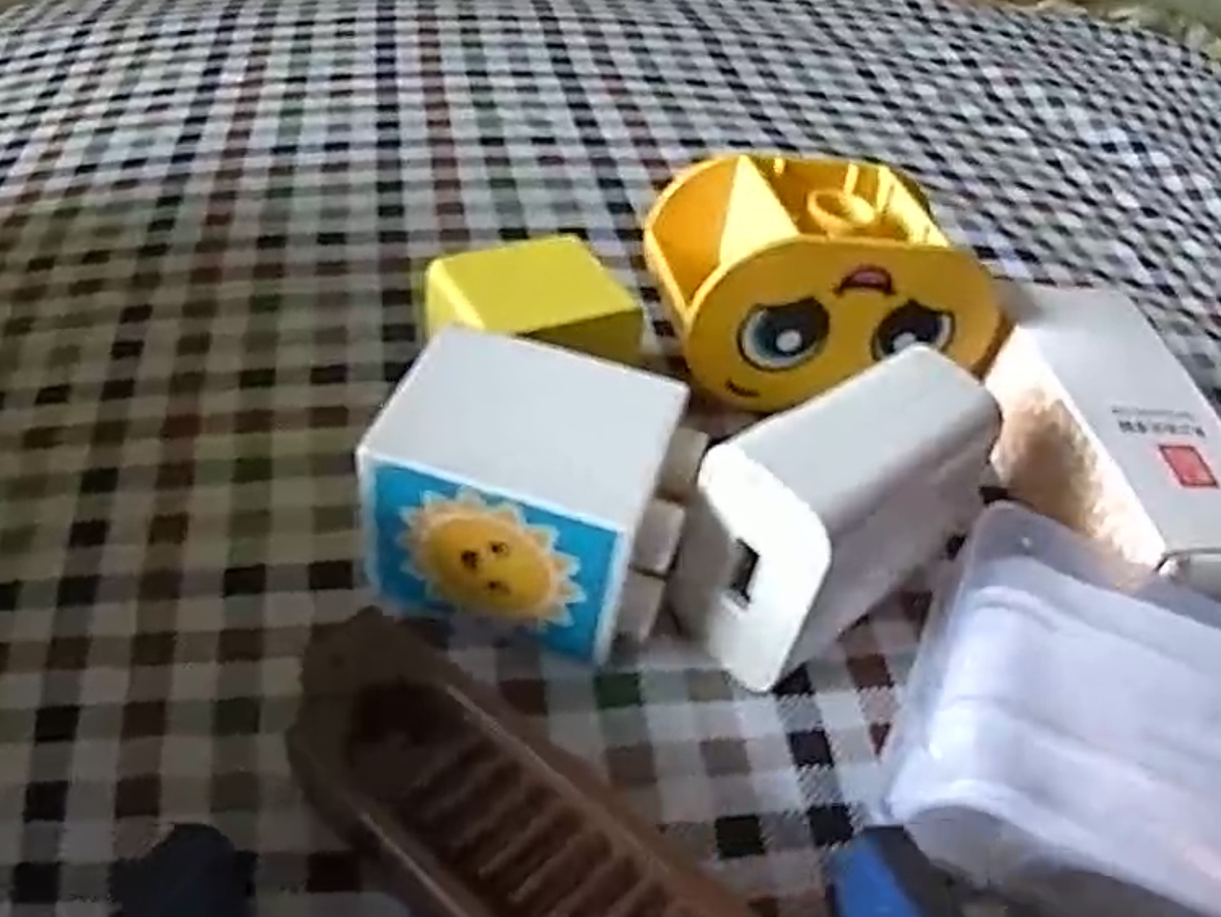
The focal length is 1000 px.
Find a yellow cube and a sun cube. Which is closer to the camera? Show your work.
Yellow cube: at (534, 302), depth: about 15.5 cm
Sun cube: at (518, 497), depth: about 12.5 cm
Compare the depths: 12.5 < 15.5
Answer: sun cube
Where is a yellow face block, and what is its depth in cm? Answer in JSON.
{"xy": [827, 302], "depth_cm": 16.1}
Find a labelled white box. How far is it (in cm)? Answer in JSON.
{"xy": [1137, 448], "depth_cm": 15.1}
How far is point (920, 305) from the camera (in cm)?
16.4
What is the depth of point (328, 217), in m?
0.219
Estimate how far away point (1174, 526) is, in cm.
14.0
